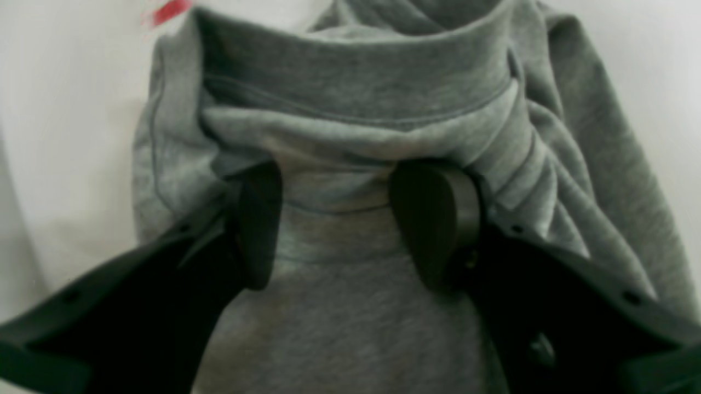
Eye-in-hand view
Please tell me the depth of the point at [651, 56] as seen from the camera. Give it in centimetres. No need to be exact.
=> 11 cm
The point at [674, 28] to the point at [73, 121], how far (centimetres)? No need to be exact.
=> 28 cm
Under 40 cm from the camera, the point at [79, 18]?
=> yes
